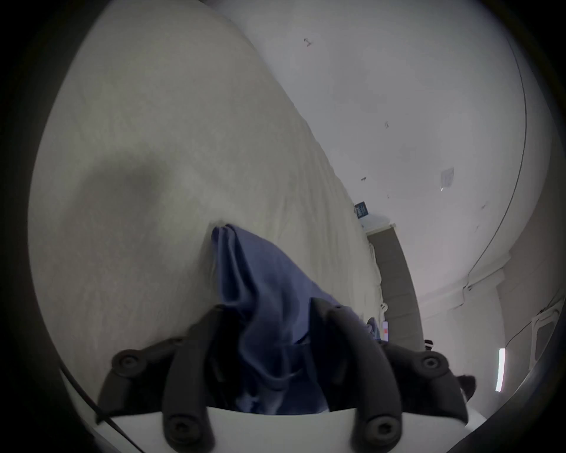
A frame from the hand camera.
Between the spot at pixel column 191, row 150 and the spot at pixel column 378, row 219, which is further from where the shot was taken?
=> spot at pixel column 378, row 219
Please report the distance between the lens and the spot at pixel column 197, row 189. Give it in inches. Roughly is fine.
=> 4
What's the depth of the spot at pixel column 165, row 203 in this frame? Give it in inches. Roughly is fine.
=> 3
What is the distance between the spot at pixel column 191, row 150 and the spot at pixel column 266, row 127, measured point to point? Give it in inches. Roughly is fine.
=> 6
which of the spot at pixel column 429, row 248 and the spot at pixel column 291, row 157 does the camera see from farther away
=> spot at pixel column 429, row 248
